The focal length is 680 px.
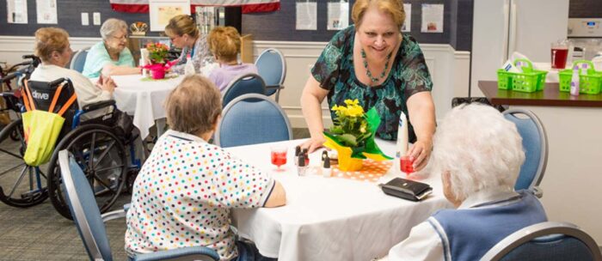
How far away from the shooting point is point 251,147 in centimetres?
288

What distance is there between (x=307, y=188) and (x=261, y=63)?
11.2 feet

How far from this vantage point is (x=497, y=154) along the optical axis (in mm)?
1719

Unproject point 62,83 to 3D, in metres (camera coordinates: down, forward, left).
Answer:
(-0.28, 3.99, 1.40)

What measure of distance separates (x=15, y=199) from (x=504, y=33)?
3.65m

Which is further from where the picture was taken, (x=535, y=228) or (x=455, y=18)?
(x=455, y=18)

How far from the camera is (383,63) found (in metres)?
2.89

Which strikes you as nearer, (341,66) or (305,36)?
(341,66)

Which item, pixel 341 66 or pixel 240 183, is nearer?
pixel 240 183

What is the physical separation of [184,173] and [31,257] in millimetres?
1937

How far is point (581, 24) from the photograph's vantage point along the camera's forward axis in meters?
6.15

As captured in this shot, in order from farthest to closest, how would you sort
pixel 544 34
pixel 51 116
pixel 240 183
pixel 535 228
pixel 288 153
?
pixel 544 34
pixel 51 116
pixel 288 153
pixel 240 183
pixel 535 228

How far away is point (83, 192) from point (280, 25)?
4710 millimetres

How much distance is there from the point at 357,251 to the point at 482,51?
153 inches

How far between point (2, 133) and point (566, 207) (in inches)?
129

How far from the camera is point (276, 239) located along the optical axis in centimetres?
206

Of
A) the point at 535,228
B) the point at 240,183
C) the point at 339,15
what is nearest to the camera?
the point at 535,228

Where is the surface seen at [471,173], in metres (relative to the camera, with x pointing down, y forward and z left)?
(0.11, 1.74, -0.44)

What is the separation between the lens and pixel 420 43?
257 inches

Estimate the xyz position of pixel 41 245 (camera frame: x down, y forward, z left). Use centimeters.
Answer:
(64, 377, 144)

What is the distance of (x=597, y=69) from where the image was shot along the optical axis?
152 inches

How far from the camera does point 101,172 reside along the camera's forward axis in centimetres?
431

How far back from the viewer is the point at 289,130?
10.6 feet
